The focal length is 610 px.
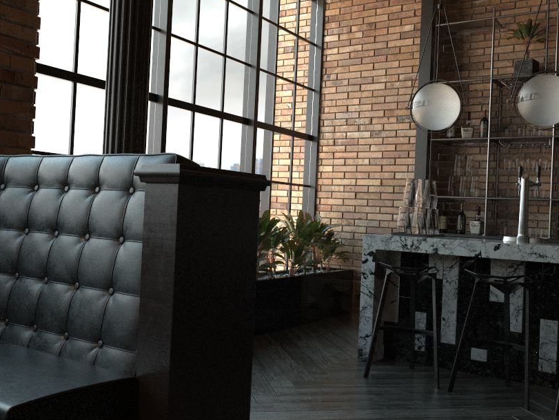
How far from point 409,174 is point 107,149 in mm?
4026

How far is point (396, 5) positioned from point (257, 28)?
1603mm

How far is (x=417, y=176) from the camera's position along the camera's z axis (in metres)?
6.17

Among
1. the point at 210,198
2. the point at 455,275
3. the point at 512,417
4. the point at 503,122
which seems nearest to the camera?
the point at 210,198

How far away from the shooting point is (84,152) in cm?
420

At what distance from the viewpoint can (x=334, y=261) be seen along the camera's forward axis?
6.65 meters

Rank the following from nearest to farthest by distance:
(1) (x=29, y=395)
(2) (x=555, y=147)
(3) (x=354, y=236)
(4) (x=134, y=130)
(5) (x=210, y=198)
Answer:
(1) (x=29, y=395) → (5) (x=210, y=198) → (4) (x=134, y=130) → (2) (x=555, y=147) → (3) (x=354, y=236)

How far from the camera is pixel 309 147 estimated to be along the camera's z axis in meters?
6.80

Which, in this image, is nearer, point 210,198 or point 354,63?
point 210,198

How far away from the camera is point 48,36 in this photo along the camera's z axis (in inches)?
154

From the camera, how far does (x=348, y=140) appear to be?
6615 millimetres

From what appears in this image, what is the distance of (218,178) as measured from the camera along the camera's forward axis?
6.34 feet

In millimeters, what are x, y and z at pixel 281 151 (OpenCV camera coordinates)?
(20, -607, 6323)

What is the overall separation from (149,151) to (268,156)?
5.46 feet

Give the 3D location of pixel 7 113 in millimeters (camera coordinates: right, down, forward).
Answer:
(-1566, -555, 3479)

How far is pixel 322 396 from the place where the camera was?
3.47m

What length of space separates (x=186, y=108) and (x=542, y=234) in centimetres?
341

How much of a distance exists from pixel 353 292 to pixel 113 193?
4.69m

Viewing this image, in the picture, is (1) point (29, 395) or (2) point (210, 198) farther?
(2) point (210, 198)

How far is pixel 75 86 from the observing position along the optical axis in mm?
4104

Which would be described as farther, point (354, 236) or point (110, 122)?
point (354, 236)

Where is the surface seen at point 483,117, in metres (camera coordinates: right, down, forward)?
(2.00, -0.91, 6.04)

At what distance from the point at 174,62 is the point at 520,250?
9.73 feet
